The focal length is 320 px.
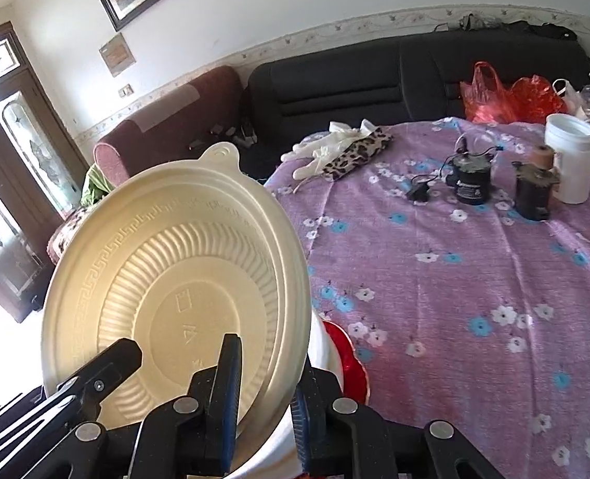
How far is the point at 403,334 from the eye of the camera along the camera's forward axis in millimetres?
292

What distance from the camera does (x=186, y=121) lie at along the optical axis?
55.22 inches

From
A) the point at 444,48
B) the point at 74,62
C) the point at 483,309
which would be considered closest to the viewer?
the point at 483,309

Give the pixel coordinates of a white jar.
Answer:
(571, 157)

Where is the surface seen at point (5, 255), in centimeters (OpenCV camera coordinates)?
(-264.9, 9.5, 204.6)

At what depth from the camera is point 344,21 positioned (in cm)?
137.5

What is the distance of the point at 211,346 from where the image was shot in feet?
0.469

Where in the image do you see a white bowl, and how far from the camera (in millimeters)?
[326,349], 190 millimeters

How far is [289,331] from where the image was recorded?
0.092m

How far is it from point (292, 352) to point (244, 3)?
1.964 meters

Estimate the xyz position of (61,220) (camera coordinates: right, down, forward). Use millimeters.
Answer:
(-2273, -232, 2524)

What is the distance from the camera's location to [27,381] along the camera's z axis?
1.418 metres

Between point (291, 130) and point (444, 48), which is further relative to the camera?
point (291, 130)

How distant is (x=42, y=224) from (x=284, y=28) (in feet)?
8.845

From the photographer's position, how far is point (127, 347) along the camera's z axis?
0.450ft

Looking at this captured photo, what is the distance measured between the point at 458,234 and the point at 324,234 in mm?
186

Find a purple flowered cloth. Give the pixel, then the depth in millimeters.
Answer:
(498, 318), 264 millimeters

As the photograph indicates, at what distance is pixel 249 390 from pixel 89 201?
9.382 ft

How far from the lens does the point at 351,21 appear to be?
136.1cm

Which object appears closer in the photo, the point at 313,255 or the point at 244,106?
the point at 313,255
